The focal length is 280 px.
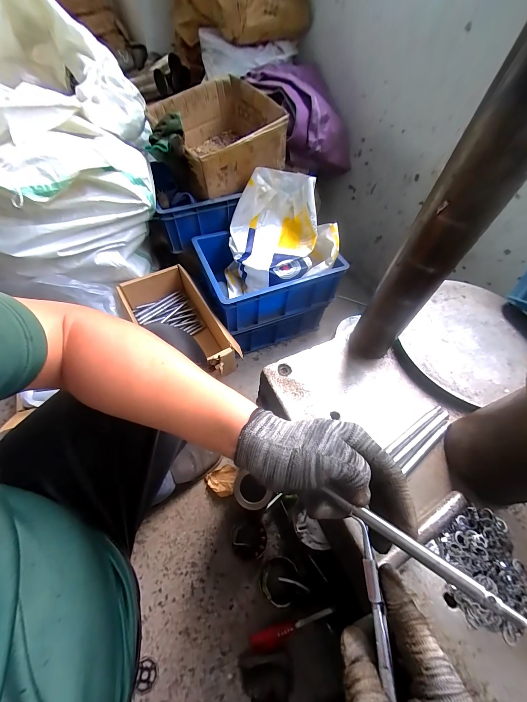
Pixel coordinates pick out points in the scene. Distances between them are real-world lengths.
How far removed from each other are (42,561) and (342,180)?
1.31m

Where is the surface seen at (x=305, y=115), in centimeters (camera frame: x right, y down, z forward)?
(12.5, -69.9, 82.6)

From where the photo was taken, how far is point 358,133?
0.96 metres

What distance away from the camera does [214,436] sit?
0.870 ft

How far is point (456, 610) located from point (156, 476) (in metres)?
0.39

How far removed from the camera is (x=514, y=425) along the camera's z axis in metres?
0.28

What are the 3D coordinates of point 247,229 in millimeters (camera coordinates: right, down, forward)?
(-50, -377, 861)

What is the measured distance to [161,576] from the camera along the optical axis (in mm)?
633

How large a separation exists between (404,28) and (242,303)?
80.3 cm

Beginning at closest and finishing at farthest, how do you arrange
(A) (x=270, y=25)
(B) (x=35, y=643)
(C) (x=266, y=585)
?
(B) (x=35, y=643)
(C) (x=266, y=585)
(A) (x=270, y=25)

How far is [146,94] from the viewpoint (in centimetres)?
109.0

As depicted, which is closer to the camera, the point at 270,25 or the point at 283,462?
the point at 283,462

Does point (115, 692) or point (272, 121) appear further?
point (272, 121)

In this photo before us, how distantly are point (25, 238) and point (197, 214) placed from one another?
41.2cm

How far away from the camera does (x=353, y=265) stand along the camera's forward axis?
116.7 centimetres

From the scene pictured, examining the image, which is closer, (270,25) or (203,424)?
(203,424)

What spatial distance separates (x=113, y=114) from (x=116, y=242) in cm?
32.3

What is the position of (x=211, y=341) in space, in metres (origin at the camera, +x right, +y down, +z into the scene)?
(-0.162, -0.028, 0.861)

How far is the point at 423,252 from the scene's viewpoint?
30.0 cm

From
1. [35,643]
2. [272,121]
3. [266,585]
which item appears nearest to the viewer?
[35,643]

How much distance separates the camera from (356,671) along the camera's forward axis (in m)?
0.18

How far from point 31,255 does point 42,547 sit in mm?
656

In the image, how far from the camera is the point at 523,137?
0.20m
